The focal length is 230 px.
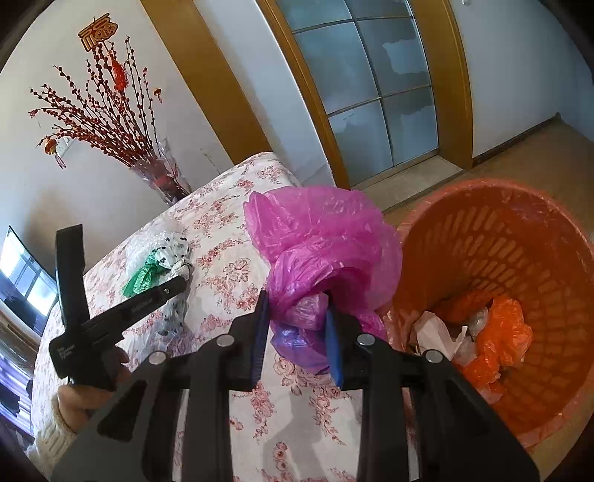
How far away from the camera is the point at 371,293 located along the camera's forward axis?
120mm

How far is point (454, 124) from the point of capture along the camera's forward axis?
3.538ft

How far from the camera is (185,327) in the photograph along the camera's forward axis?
0.212 m

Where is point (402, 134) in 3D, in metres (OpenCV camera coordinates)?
(0.702, -0.715, 1.268)

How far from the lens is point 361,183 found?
1.441m

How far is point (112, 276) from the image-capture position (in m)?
0.384

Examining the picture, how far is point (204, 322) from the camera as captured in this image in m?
0.208

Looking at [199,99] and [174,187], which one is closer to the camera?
[174,187]

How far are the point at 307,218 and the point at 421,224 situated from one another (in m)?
0.148

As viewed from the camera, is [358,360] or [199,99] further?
[199,99]

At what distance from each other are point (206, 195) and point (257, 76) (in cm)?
56.6

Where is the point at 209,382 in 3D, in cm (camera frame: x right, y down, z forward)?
(-2.5, 4.1, 5.4)

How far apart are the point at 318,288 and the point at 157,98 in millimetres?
885

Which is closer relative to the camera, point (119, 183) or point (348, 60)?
point (119, 183)

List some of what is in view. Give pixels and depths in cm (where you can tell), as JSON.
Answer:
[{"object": "orange basket", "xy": [520, 230]}, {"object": "pink plastic bag", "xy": [323, 237], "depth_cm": 11.2}]

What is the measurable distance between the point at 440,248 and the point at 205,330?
0.288 meters

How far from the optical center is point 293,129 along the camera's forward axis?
835 mm

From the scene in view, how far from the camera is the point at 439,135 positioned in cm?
129.0
